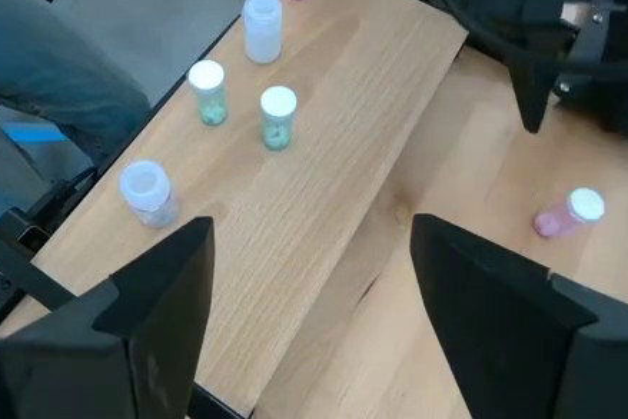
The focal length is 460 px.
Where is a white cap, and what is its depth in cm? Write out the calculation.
Position in the image: (145, 185)
Endpoints: (130, 163), (159, 206)
Span in the image = √((159 - 130)² + (206 - 163)²) = 52 px
Actual span ≈ 3.5 cm
Depth = focal length × actual span / span in the image = 460 × 3.5 / 52 = 31.0 cm
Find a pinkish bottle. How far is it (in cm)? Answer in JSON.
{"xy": [581, 210], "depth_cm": 35.9}
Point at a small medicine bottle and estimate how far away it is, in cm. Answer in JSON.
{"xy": [206, 73], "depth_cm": 34.7}
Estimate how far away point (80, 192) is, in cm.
38.0
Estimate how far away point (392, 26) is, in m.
0.452
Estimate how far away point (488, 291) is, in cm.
7.6
